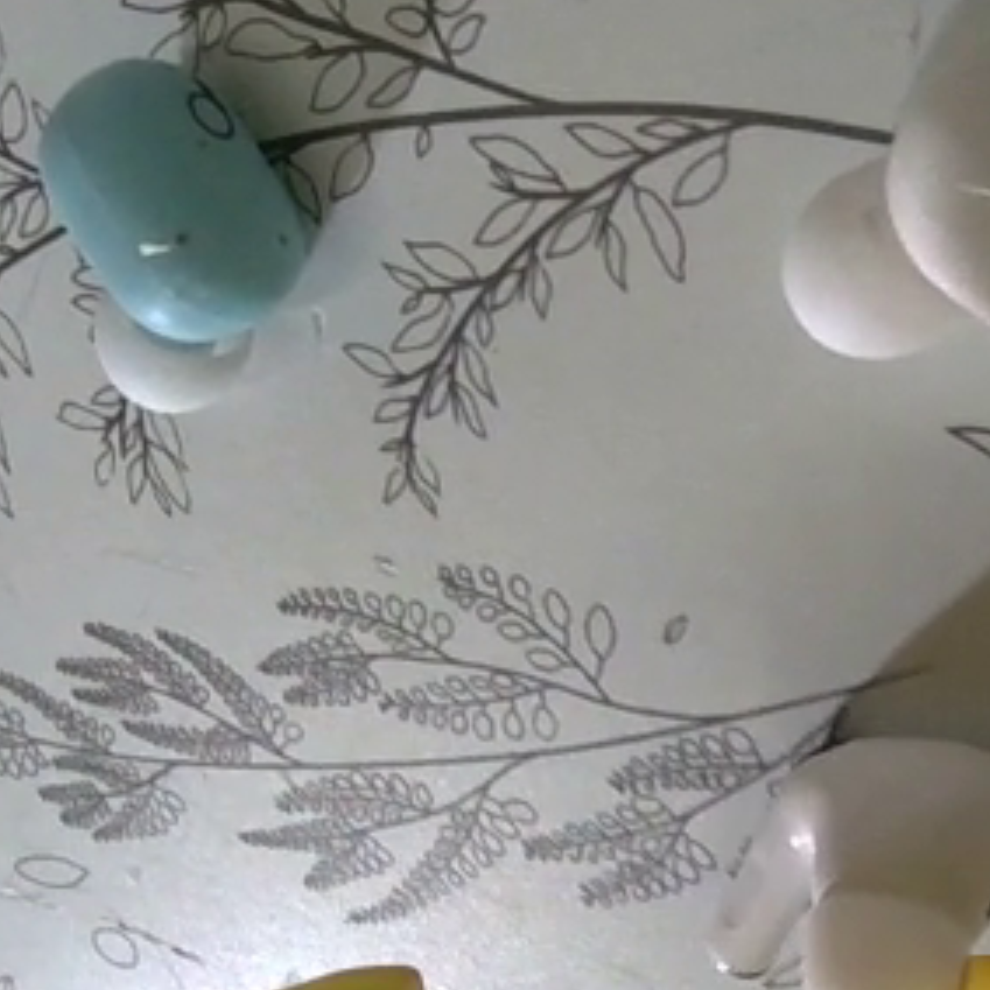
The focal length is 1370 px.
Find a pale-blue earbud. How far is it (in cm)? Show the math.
Pixel: (176, 194)
Edges: (97, 275), (265, 155)
Size in pixels = √((265 - 97)² + (275 - 155)²) = 206 px
Physical size ≈ 1.5 cm
Depth = focal length · physical size / size in pixels = 1370 · 1.5 / 206 = 10.0 cm
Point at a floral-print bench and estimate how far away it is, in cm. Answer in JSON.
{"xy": [599, 578], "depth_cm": 11.1}
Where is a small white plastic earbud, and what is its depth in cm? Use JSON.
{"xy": [879, 897], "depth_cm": 9.7}
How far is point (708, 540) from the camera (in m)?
0.106
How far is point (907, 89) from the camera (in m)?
0.088
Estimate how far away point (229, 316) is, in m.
0.102
